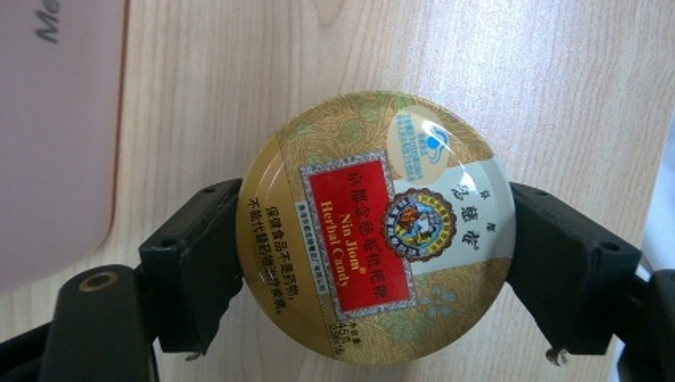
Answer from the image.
Prompt: How wide does the round gold candy tin measure? (in cm)
Response: Around 6.9 cm across.

Prompt: Give me the depth of the round gold candy tin. (in cm)
Response: That's 8.4 cm.

